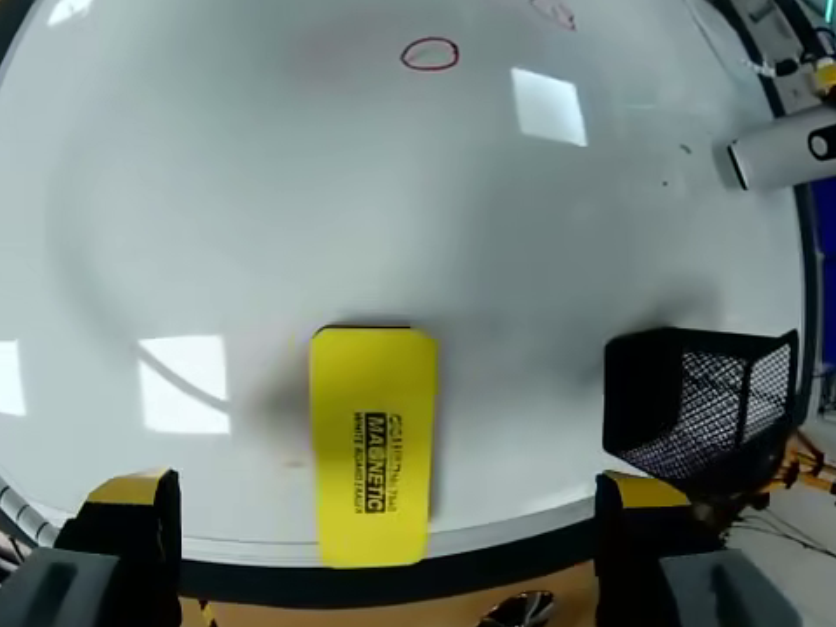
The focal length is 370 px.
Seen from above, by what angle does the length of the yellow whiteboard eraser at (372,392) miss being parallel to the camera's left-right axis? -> 89 degrees.
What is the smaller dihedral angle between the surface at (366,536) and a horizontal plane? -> 3 degrees.
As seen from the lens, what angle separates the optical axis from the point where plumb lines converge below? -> 13 degrees.
